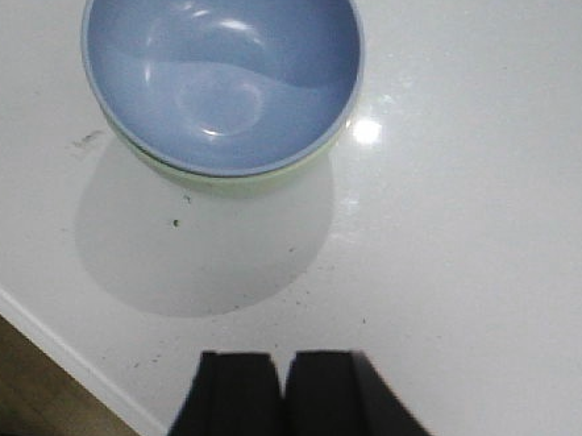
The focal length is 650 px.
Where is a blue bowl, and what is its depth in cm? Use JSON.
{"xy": [224, 55], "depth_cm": 36.8}
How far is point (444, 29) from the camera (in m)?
0.409
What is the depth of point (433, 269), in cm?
34.4
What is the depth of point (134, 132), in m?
0.319
